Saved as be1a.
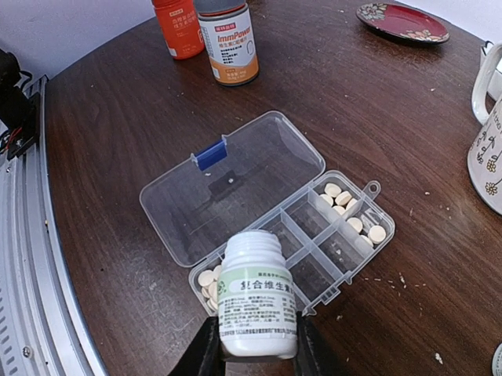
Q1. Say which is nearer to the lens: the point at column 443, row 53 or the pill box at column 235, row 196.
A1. The pill box at column 235, row 196, it seems.

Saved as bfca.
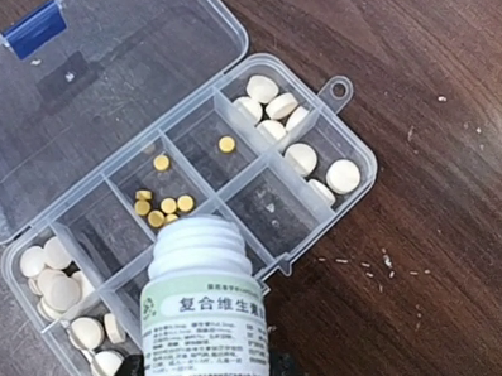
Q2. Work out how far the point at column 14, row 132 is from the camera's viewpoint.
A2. Roughly 161 mm.

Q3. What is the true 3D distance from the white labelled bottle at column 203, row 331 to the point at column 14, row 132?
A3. That's roughly 131 mm.

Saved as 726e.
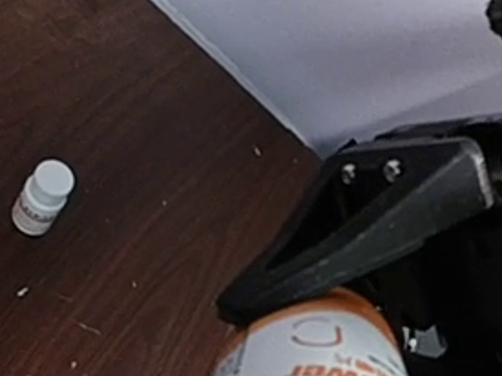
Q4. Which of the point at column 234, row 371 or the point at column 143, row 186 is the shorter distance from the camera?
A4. The point at column 234, row 371 is the nearer one.

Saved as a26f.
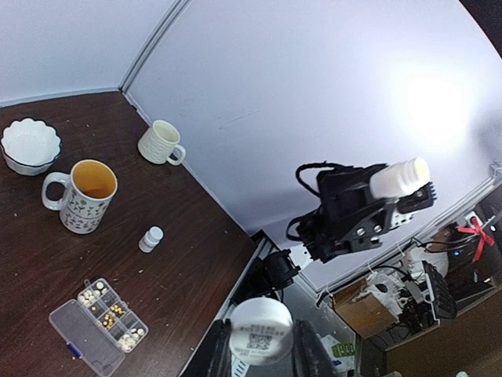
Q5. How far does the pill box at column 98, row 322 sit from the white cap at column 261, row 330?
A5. About 404 mm apart.

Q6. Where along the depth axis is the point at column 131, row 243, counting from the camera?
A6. I'd say 502 mm.

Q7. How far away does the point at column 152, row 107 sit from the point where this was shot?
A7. I'd say 837 mm.

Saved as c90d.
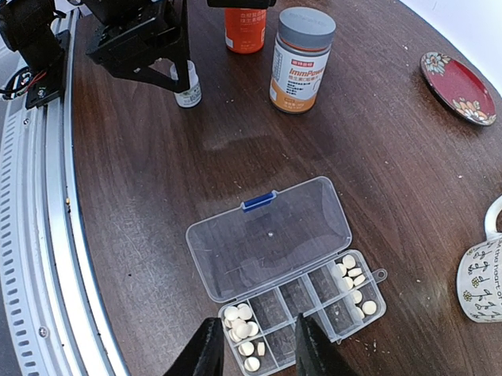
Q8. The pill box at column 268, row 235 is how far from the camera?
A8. 232 mm, roughly.

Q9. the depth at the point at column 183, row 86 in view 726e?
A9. The camera is 637 mm from the point at column 183, row 86 in view 726e.

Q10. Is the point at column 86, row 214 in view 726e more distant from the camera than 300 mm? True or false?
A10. True.

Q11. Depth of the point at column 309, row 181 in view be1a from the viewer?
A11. 204 mm, roughly.

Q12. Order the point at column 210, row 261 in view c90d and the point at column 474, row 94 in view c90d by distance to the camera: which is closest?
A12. The point at column 210, row 261 in view c90d, by the look of it.

